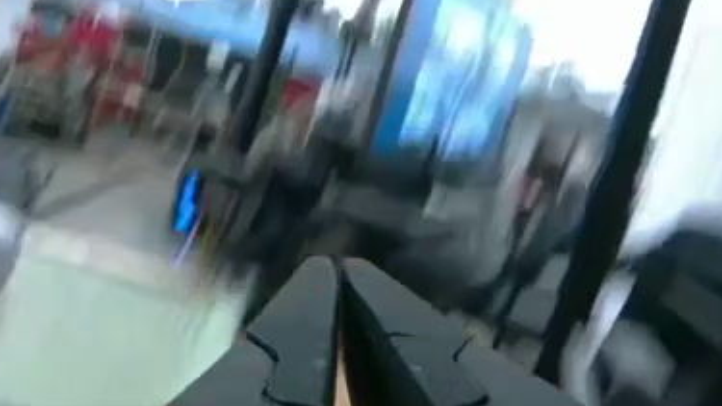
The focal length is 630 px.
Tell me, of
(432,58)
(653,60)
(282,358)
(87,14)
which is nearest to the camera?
(282,358)

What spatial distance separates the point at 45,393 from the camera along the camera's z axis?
296mm

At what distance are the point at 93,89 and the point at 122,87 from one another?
0.168 metres

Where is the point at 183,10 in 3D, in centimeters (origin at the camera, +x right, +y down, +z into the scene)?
(-98.6, -106.9, 332.2)

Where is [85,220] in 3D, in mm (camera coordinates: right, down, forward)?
(-1195, 77, 2581)

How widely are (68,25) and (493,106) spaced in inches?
114.41

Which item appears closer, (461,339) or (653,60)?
(461,339)

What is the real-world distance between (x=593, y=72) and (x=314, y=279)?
2.884 metres

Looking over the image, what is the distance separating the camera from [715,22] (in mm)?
2738

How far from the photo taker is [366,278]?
0.319 ft

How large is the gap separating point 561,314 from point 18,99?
3.397 metres

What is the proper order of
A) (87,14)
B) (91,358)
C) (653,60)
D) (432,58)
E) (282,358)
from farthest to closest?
(87,14), (432,58), (653,60), (91,358), (282,358)

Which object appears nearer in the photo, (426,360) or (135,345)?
(426,360)

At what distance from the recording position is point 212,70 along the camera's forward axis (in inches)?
134.85

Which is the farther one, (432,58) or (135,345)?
(432,58)

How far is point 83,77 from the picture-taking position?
3.375 metres

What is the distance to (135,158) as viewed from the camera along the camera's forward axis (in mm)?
3537

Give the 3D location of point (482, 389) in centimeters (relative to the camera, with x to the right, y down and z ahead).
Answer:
(1.2, 1.8, 6.5)

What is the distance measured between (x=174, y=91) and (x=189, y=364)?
332.4 cm

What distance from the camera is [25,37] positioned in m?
3.275

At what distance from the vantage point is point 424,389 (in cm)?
6.7

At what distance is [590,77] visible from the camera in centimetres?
275.9

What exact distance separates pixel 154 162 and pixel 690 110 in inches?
107.29
